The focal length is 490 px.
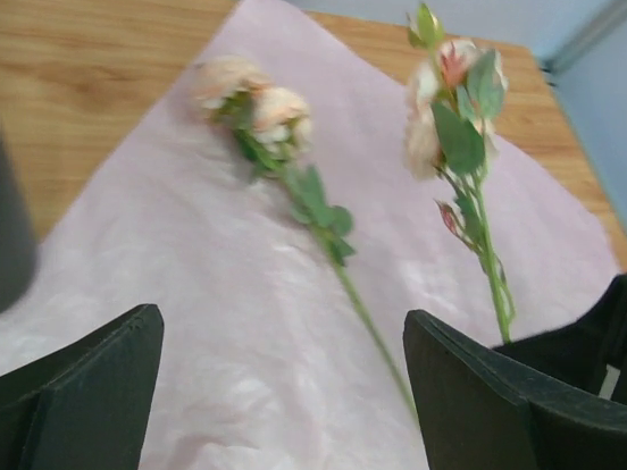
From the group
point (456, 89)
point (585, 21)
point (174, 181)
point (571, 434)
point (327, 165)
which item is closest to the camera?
point (571, 434)

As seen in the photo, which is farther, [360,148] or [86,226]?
[360,148]

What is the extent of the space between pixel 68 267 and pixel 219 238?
12.5 cm

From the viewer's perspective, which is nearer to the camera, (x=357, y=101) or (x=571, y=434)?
(x=571, y=434)

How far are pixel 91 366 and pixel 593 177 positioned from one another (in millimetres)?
780

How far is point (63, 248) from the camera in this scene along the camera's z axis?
1.214 feet

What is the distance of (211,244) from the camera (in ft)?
1.389

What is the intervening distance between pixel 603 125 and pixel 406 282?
0.527 metres

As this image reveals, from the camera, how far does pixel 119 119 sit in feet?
1.455

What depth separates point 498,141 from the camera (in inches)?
25.49

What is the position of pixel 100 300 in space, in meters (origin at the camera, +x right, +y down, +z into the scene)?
(-0.163, 0.050, 0.363)

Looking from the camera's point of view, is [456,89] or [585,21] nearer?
[456,89]

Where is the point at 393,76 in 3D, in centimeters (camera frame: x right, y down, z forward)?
(10.1, -20.2, 64.2)

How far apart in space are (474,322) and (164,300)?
0.310 metres

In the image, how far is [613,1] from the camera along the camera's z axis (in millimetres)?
768

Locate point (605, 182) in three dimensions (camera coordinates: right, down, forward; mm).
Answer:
(461, -83, 804)

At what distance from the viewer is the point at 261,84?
1.469ft

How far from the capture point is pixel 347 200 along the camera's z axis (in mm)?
512

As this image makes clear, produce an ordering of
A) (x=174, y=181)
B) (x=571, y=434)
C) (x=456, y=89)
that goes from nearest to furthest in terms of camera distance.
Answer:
(x=571, y=434)
(x=456, y=89)
(x=174, y=181)

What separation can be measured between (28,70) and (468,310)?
1.569 feet

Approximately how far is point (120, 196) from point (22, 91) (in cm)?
13.1

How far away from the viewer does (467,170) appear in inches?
14.47

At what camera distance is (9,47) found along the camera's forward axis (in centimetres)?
43.0
